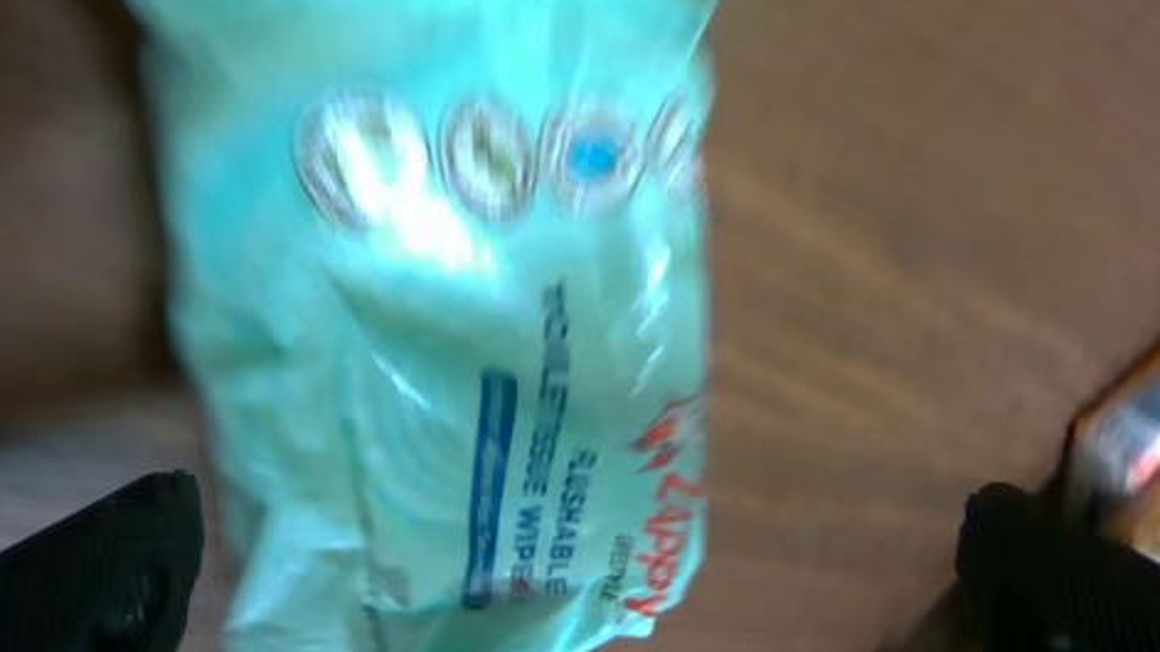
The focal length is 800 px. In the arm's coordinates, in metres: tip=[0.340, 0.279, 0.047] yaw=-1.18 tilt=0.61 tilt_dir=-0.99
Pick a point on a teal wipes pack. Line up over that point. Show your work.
Teal wipes pack: pixel (439, 281)
Where the gripper would land: (403, 346)
Error right in the picture ≈ -0.005 m (measured in the arm's xy plane; from this camera angle, the point appears right of the landing spot)
Error up in the picture ≈ 0.023 m
Picture right, in the arm's axes = (cos(yaw), sin(yaw)) = (cos(-1.18), sin(-1.18)) = (0.381, -0.925)
Picture up, in the arm's axes = (-sin(yaw), cos(yaw)) = (0.925, 0.381)
Move = error right × picture right + error up × picture up = -0.005 × (0.381, -0.925) + 0.023 × (0.925, 0.381) = (0.019, 0.013) m
Goal = tip + move = (0.340, 0.279) + (0.019, 0.013) = (0.359, 0.292) m
Length of the move = √(0.019² + 0.013²) = 0.023 m
Lined up before the move (within 0.02 m)? 0.023 ≥ 0.02, so no
